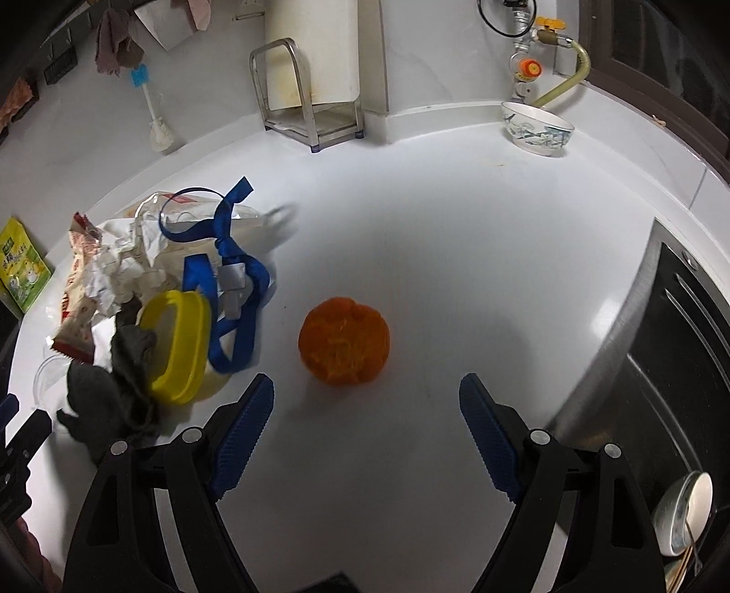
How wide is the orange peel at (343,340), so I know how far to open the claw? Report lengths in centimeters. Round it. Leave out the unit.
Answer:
4
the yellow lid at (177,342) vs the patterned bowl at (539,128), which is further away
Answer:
patterned bowl
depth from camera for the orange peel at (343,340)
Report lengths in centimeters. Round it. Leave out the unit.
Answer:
13
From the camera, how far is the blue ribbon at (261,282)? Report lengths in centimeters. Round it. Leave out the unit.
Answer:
18
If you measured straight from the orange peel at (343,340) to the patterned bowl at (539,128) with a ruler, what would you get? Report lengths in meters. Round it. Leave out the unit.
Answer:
0.38
